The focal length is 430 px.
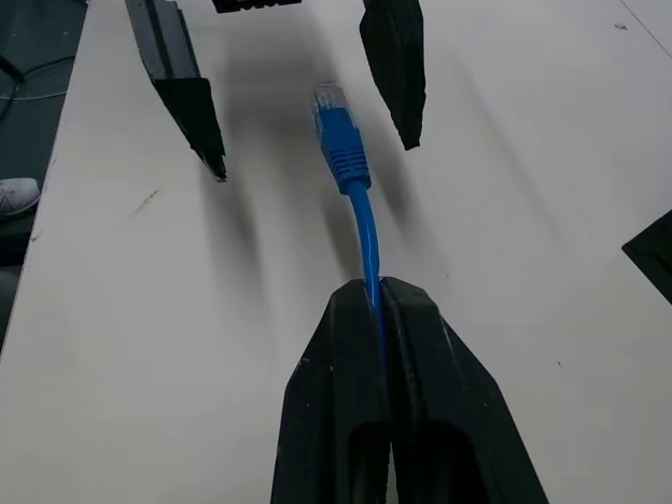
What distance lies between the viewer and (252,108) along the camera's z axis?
8.32 inches

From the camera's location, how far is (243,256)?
0.172 meters

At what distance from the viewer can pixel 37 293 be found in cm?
15.4

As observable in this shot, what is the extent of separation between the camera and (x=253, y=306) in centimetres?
16.2

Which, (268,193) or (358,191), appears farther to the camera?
(268,193)

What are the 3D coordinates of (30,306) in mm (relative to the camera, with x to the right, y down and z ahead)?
(-111, 20, 152)

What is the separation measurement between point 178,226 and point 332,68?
125 millimetres

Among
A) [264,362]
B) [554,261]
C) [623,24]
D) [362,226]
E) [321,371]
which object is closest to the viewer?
[321,371]

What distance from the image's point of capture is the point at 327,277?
0.173 meters

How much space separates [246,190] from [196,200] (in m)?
0.022

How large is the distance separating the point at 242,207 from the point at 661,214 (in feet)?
0.694

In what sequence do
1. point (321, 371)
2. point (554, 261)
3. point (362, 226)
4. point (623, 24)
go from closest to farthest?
1. point (321, 371)
2. point (362, 226)
3. point (554, 261)
4. point (623, 24)

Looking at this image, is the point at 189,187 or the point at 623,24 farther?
the point at 623,24

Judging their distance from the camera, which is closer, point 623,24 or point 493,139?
point 493,139

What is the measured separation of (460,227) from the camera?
19.4 cm

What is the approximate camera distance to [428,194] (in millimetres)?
201

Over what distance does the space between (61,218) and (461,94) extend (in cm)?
21.0

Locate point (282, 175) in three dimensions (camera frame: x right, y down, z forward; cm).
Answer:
(-2.4, -3.5, 19.5)

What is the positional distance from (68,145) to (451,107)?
0.633 ft

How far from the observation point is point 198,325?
0.155 m

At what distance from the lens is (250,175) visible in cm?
19.2

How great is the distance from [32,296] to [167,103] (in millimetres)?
91

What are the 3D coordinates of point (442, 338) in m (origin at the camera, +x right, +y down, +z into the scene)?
(0.018, 0.014, 0.071)
